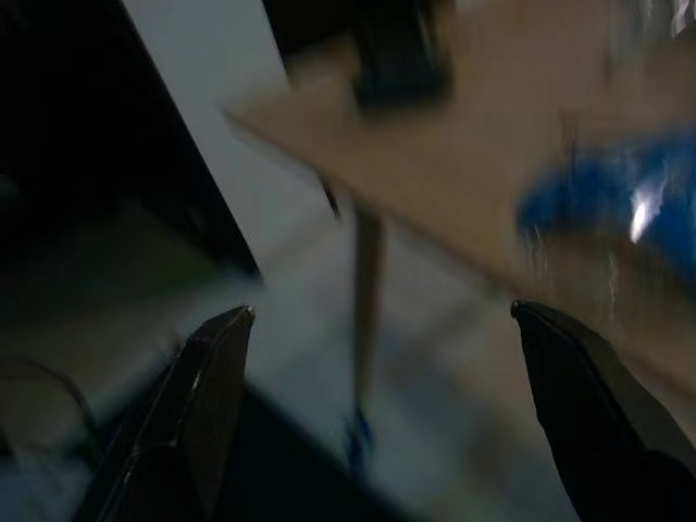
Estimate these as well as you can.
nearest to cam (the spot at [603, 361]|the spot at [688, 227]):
spot at [603, 361]
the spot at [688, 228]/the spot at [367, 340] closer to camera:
spot at [688, 228]
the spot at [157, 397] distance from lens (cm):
7.4
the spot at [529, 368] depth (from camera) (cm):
10.0
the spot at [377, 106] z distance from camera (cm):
42.0
